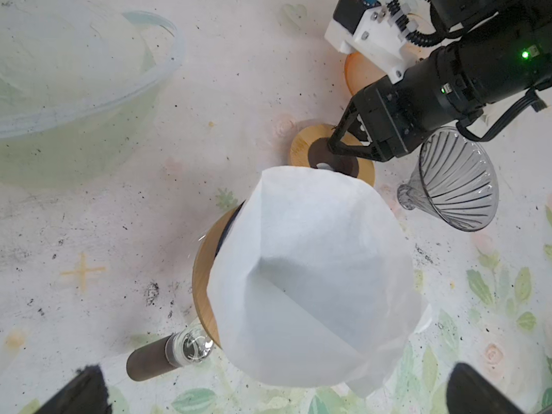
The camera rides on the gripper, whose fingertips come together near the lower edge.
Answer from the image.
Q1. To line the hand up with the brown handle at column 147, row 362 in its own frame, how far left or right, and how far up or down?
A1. 90 millimeters to the left, 122 millimeters down

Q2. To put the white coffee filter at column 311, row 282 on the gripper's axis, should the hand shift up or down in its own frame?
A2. down

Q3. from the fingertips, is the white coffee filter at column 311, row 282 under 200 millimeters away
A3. yes

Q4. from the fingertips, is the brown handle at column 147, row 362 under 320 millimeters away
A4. yes

